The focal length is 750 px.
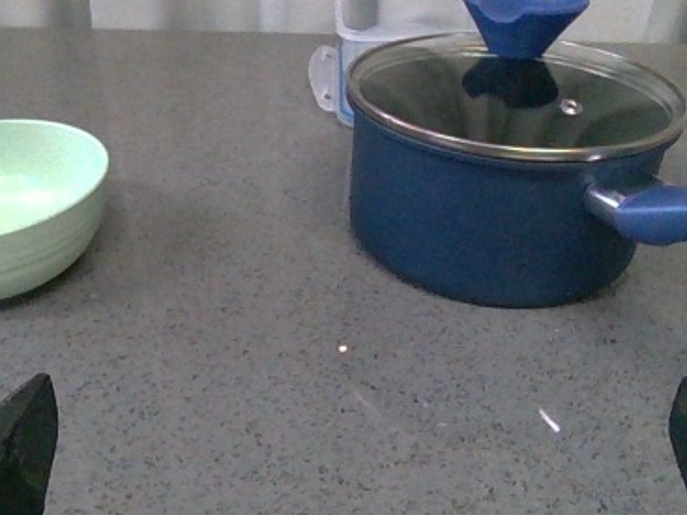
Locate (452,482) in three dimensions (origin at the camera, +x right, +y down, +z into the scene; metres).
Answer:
(0.041, 0.085, 0.289)

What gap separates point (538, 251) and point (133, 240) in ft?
0.726

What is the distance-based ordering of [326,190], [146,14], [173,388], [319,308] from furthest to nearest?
[146,14] → [326,190] → [319,308] → [173,388]

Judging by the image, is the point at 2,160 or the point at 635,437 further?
the point at 2,160

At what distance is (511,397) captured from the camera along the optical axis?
32.9 cm

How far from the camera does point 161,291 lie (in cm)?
38.2

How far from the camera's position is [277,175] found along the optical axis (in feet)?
1.636

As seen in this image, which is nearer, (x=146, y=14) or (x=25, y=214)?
(x=25, y=214)

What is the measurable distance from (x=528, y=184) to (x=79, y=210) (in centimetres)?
20.9

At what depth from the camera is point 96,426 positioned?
302 mm

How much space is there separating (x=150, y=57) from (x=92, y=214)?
0.381m

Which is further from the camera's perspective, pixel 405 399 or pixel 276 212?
pixel 276 212

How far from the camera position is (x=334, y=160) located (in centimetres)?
52.1

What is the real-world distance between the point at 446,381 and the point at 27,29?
0.648 metres

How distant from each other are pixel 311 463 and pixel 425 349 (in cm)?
8.7

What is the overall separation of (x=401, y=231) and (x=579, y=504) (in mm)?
155

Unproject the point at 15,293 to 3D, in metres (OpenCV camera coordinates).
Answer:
(-0.160, 0.017, 0.353)

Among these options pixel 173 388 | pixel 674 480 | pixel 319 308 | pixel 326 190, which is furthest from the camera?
pixel 326 190

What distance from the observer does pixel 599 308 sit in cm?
38.6

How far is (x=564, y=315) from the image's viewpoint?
38.0 centimetres

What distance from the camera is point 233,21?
30.55 inches

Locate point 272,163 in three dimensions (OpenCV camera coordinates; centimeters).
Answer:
(-4.9, -6.5, 51.2)

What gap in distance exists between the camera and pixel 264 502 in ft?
0.903
